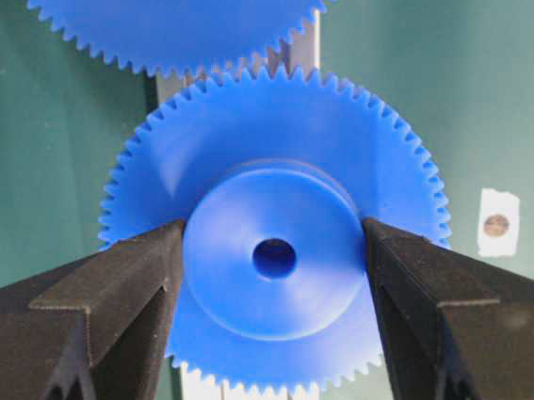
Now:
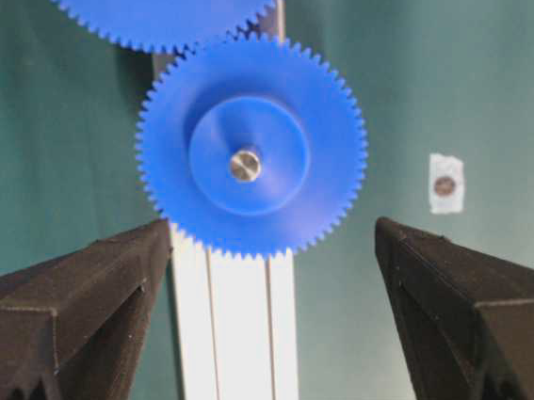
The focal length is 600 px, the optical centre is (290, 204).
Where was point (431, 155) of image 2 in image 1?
[483, 191]
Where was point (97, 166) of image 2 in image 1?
[85, 196]
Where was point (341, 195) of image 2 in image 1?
hidden
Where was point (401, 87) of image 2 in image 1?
[453, 111]
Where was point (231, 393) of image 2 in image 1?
out of view
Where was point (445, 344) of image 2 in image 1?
on the gripper
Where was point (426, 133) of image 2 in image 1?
[479, 165]
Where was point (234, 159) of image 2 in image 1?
moved
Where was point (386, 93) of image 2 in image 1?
[435, 118]
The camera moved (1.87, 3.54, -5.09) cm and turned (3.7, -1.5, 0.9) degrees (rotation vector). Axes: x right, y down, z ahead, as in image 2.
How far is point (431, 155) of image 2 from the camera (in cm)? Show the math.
Match in image 1: (483, 191)
Lens distortion: small
Corrected for the turn = (483, 191) rotated by (-3.7, 1.5, -0.9) degrees = (501, 227)
Parallax in y = 227 - 155 = 72 px
Pixels from centre = 227 - 204 = 23 px
Depth = (focal length * move down - pixels from centre * move ahead) / parallax = (600 * 3.54 - 23 * (-5.09)) / 72 = (2124 - (-117.07)) / 72 = 2241.07 / 72 = 31.1 cm
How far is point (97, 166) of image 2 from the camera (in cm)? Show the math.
Match in image 1: (85, 196)
Lens distortion: small
Corrected for the turn = (85, 196) rotated by (-3.7, 1.5, -0.9) degrees = (102, 238)
Parallax in y = 238 - 166 = 72 px
Pixels from centre = 238 - 204 = 34 px
Depth = (focal length * move down - pixels from centre * move ahead) / parallax = (600 * 3.54 - 34 * (-5.09)) / 72 = (2124 - (-173.06)) / 72 = 2297.06 / 72 = 31.9 cm
